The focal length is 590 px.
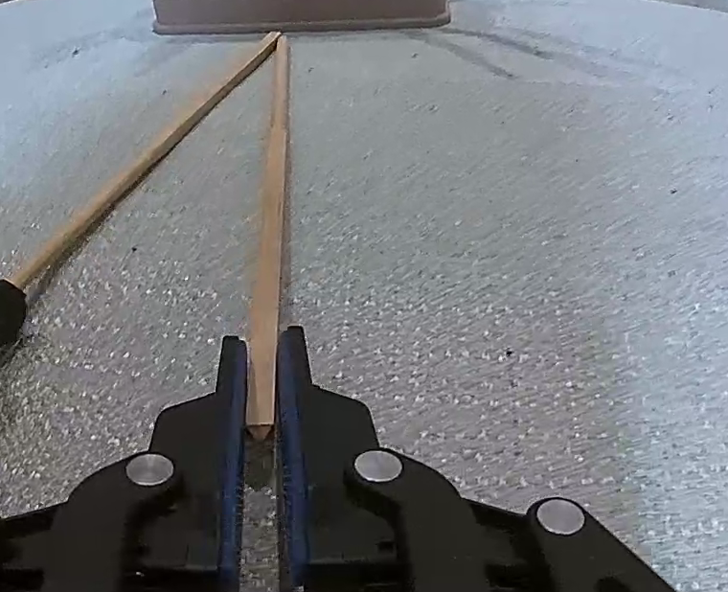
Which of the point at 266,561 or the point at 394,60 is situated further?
the point at 394,60

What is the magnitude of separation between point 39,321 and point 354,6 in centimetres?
24.6

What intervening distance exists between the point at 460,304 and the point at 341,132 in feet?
0.324

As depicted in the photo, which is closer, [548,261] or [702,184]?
[548,261]

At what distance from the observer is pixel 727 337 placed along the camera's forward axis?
14.5 centimetres

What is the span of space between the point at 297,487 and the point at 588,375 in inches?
3.47

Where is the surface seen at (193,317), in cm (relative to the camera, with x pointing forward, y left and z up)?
(15.8, 4.7, -0.7)

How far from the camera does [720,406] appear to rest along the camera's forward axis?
0.131 m

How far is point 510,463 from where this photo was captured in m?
0.126

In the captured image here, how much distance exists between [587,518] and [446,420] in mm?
62

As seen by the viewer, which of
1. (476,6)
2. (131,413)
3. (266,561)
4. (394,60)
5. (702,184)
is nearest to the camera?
(266,561)

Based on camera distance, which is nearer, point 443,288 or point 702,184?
point 443,288

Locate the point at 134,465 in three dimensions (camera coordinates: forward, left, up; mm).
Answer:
(79, 32, -26)

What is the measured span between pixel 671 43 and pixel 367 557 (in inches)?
13.18

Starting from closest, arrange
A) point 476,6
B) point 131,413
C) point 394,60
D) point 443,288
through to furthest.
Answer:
point 131,413
point 443,288
point 394,60
point 476,6

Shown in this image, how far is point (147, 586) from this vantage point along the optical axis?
0.224ft

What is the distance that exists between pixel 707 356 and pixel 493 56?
19.0 cm

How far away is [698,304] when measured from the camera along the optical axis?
0.155 metres

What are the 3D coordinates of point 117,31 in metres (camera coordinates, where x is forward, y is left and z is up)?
(0.326, 0.156, 0.170)

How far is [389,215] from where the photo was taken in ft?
0.616

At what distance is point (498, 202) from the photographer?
0.190 metres

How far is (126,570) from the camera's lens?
6.3 cm

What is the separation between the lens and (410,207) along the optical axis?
19.0 centimetres
